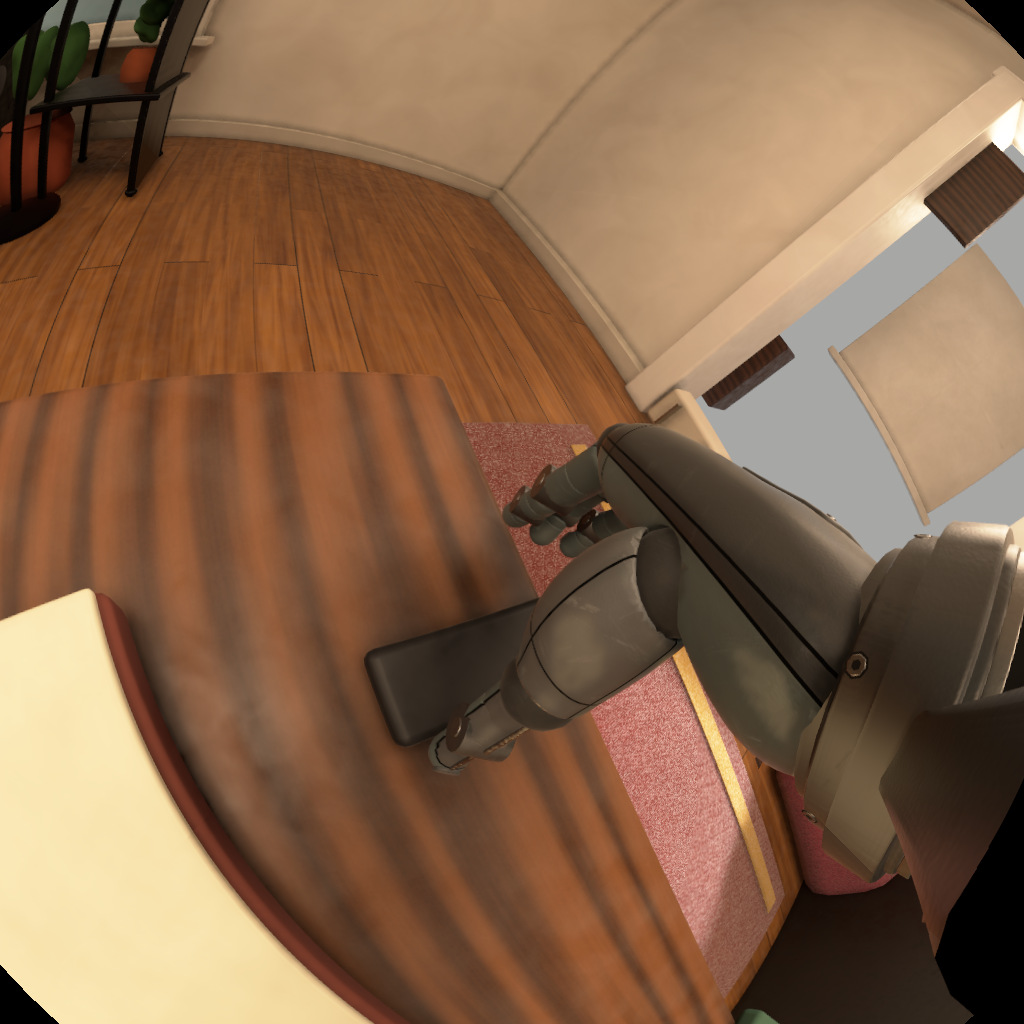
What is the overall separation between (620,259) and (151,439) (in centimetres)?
198.3

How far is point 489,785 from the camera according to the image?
18.4cm

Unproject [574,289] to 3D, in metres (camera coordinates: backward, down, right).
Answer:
(-1.769, -1.070, 0.301)

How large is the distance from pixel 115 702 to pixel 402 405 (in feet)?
0.801

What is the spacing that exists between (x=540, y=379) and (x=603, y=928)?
131.2 centimetres

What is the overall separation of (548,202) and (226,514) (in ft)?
7.980

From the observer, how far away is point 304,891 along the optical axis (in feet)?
0.355

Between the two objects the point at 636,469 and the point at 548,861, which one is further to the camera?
the point at 548,861

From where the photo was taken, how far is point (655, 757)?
798 mm

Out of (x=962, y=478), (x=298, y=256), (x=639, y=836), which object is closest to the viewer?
(x=639, y=836)

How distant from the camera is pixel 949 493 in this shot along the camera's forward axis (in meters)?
1.385

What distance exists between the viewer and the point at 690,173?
1.255m

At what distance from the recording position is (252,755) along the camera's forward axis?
13.1 centimetres

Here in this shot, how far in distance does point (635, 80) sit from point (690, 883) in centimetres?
326.0

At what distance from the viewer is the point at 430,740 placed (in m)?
0.181

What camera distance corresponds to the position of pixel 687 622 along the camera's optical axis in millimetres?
73

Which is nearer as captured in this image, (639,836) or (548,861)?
(548,861)

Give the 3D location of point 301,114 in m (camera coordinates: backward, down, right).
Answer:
(-1.125, -1.914, -1.014)

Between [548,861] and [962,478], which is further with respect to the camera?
[962,478]

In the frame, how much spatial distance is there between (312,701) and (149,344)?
0.885 metres

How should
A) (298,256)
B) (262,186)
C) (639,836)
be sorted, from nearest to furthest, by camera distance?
1. (639,836)
2. (298,256)
3. (262,186)

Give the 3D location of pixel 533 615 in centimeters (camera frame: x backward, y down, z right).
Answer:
(-10.6, 2.7, 0.6)

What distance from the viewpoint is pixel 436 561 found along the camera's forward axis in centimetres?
23.4
